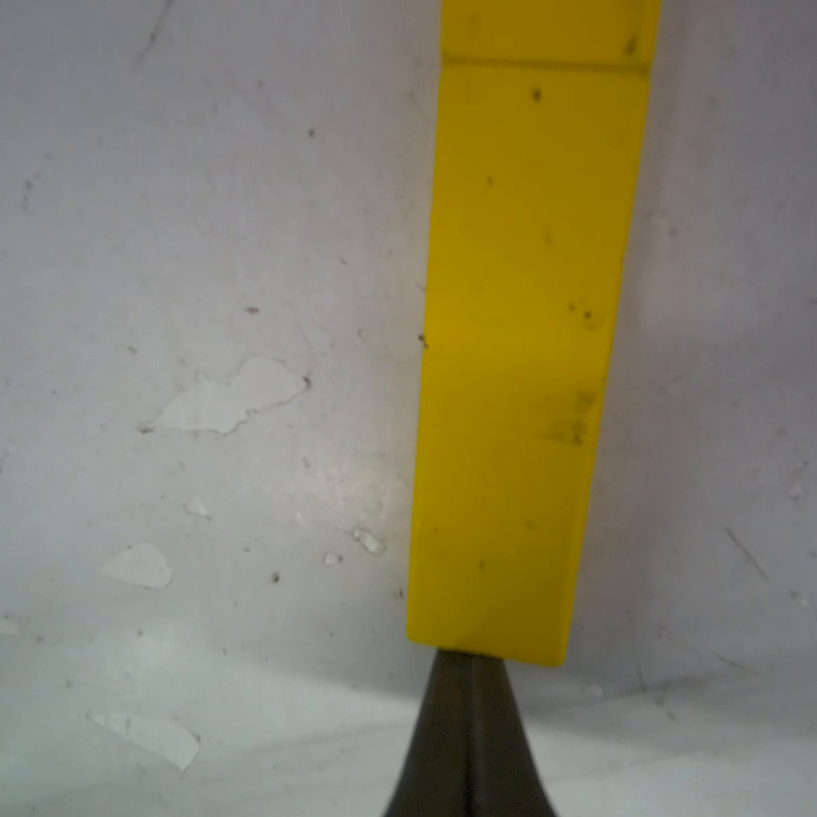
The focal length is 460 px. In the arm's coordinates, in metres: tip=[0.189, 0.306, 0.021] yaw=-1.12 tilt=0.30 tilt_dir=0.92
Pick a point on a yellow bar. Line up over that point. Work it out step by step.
Yellow bar: pixel (537, 132)
Spot straight below the gripper: (471, 640)
Gap right in the picture: about 0.010 m
Gap up in the picture: about 0.090 m
Picture right, in the arm's axes = (cos(yaw), sin(yaw)) = (cos(-1.12), sin(-1.12)) = (0.436, -0.900)
Picture up, in the arm's axes = (-sin(yaw), cos(yaw)) = (0.900, 0.436)
Move = gap right * picture right + gap up * picture up = 0.010 * (0.436, -0.900) + 0.090 * (0.900, 0.436) = (0.085, 0.030) m
Goal = tip + move = (0.189, 0.306) + (0.085, 0.030) = (0.274, 0.336) m
Distance to move = sqrt(0.085^2 + 0.030^2) = 0.090 m
Already lined up (within 0.02 m)? 0.090 >= 0.02, so no
